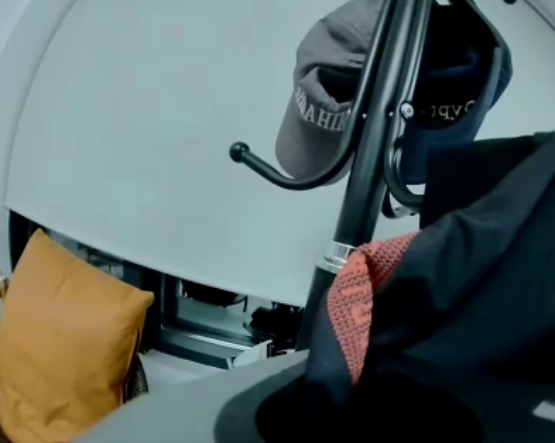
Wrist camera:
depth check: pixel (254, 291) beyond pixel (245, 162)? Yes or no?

yes

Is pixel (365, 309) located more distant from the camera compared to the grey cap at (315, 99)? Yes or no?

no

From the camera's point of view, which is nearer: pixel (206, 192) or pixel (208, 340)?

pixel (206, 192)

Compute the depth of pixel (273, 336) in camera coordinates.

82.0 cm

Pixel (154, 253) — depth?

59.8 cm

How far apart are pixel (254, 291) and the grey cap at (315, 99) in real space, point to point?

49.1 cm

